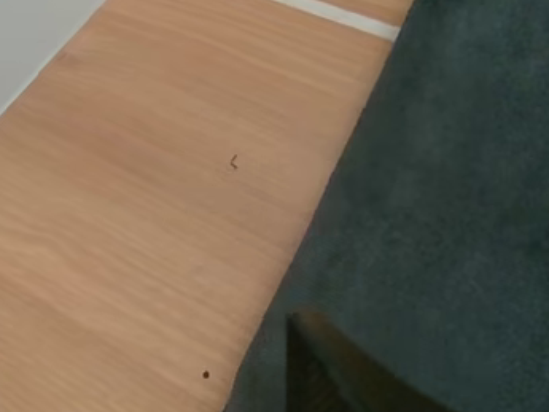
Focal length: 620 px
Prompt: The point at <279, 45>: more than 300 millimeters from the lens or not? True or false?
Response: true

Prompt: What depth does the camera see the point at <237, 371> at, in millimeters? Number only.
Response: 280

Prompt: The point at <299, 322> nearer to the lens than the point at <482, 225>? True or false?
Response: true

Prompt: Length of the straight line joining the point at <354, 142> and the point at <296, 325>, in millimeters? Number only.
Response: 231

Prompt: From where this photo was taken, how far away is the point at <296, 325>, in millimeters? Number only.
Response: 112

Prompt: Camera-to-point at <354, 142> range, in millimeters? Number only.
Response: 333

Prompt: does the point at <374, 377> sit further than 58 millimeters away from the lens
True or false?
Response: true

